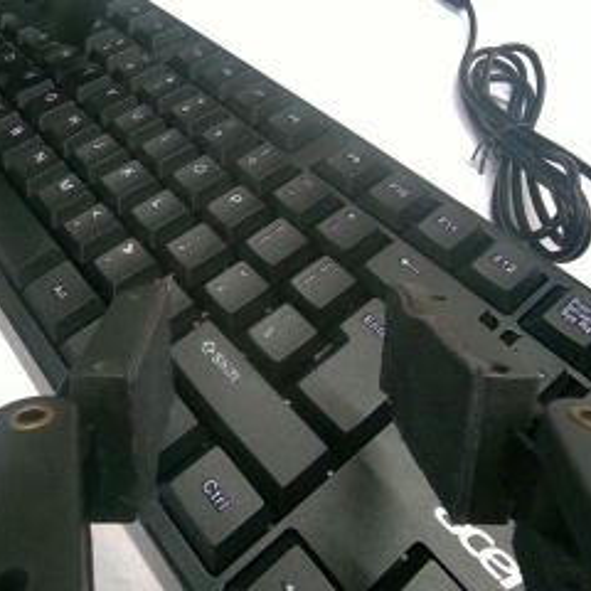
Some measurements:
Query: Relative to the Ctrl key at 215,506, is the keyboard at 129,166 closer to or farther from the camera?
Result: farther
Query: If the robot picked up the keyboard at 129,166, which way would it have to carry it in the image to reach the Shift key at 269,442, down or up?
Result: down
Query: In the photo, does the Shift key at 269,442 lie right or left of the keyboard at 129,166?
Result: right
